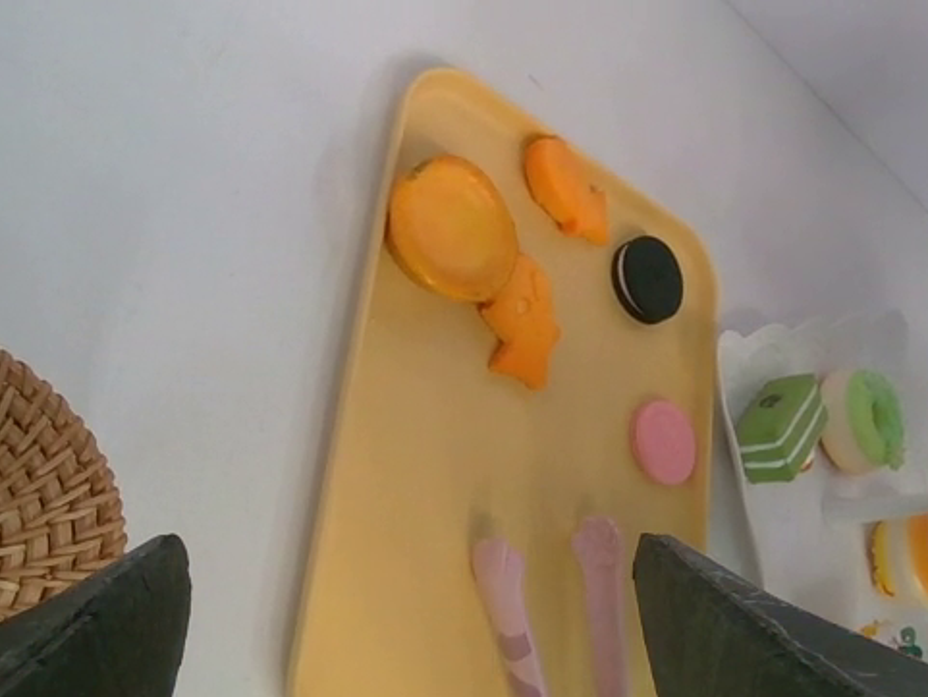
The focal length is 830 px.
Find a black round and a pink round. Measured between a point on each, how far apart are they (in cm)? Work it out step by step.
Black round: pixel (647, 278), depth ≈ 44.0 cm
Pink round: pixel (664, 435), depth ≈ 43.5 cm
Offset in the image plane ≈ 8.4 cm
Depth offset = 44.0 - 43.5 = 0.5 cm
Straight-line distance = √(offset in the image plane² + depth offset²) = √(8.4² + 0.5²) = 8.4 cm
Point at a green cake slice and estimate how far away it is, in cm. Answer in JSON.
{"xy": [782, 419], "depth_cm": 46.7}
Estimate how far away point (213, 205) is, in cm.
31.2
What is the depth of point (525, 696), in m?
0.36
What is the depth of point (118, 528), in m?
0.18
